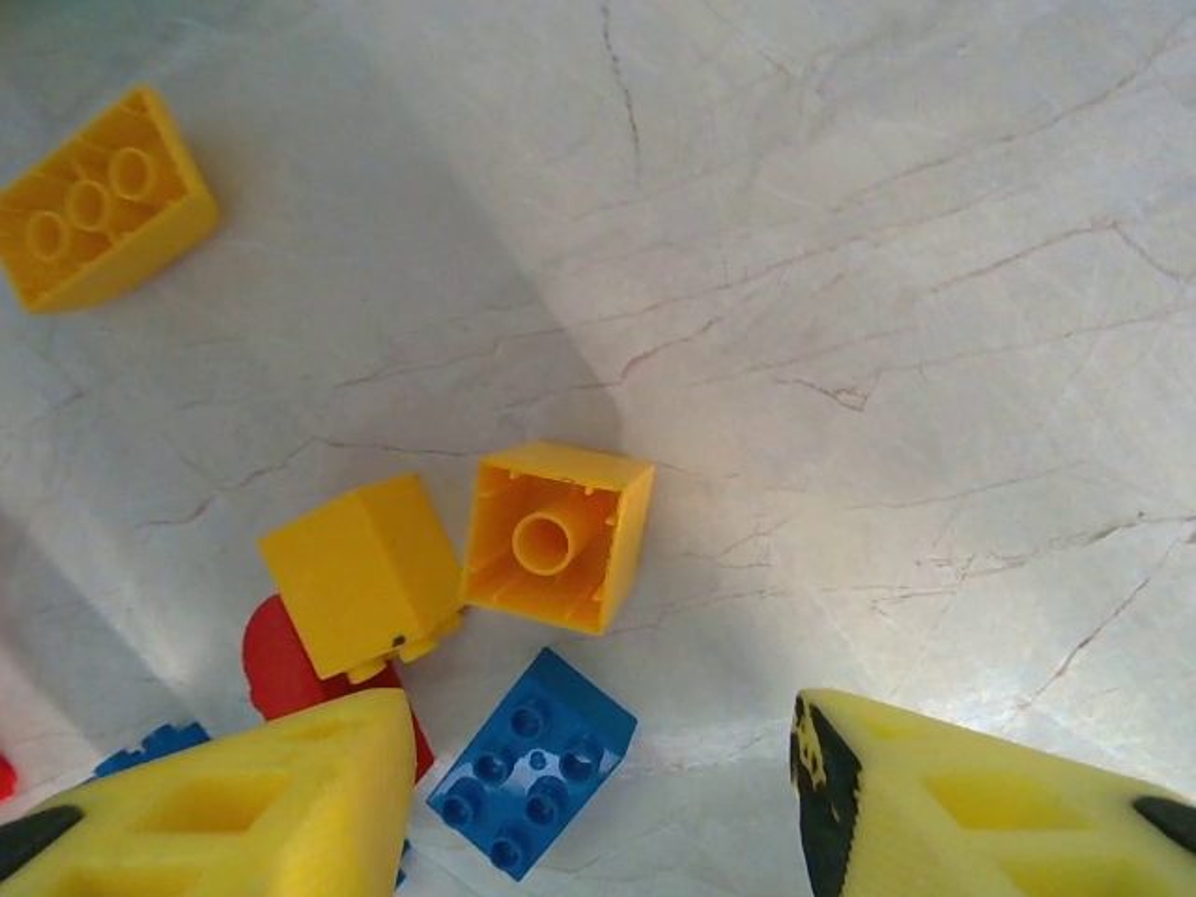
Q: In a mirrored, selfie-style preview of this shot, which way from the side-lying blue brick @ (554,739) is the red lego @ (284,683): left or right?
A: Right
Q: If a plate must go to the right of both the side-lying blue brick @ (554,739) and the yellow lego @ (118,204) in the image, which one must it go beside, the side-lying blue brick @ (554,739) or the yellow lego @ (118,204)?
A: The side-lying blue brick
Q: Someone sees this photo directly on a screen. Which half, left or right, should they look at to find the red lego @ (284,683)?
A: Left
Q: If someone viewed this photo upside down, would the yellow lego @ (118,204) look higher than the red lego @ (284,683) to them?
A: No
